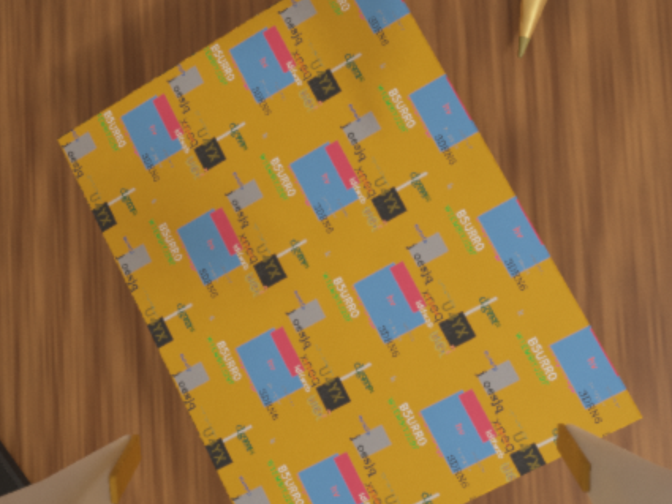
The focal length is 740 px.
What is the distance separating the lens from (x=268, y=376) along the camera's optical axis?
295 mm

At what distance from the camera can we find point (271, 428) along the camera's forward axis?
0.294 metres

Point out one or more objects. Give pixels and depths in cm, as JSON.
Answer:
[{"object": "box", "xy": [340, 272], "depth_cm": 28.9}]

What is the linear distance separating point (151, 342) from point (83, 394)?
43 millimetres

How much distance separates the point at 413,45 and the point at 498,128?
61 millimetres

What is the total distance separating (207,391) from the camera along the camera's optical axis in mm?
300

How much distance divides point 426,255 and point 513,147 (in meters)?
0.073

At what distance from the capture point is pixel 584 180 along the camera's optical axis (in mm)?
314

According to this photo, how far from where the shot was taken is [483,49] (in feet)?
1.061

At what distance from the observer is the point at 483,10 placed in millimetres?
324

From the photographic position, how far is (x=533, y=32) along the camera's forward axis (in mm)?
319

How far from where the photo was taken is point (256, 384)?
0.969 feet

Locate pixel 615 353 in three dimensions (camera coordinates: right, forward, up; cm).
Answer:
(11.7, 31.0, -4.2)

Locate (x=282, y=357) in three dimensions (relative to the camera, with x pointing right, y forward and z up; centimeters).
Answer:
(-2.1, 29.4, -4.2)
